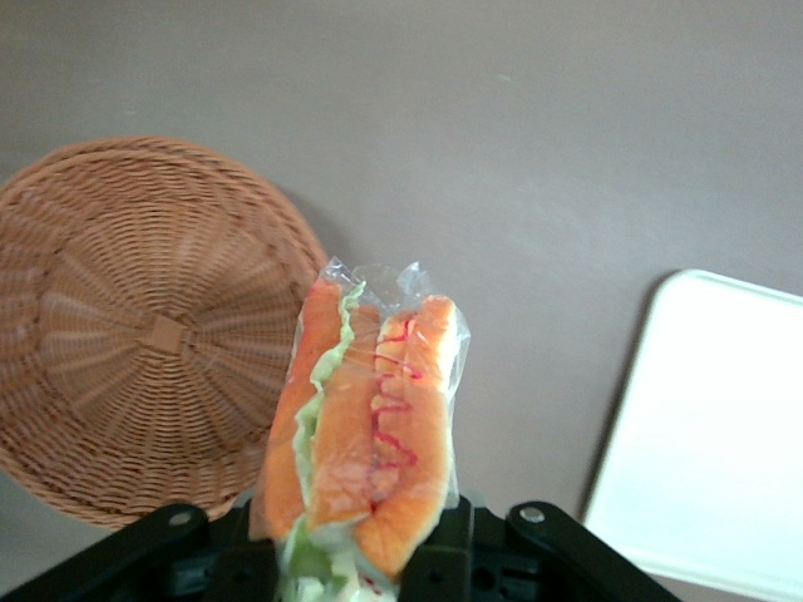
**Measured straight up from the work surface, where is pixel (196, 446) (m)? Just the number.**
0.015

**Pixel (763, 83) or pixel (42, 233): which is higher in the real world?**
pixel (42, 233)

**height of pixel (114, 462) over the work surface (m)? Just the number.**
0.020

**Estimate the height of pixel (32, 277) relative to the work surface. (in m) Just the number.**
0.017

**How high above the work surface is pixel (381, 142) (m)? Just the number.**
0.000

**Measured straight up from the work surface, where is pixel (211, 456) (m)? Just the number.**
0.017

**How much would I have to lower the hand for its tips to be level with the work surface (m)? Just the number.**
0.247

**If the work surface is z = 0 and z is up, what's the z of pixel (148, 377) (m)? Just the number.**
0.016

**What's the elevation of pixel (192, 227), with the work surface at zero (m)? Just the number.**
0.017

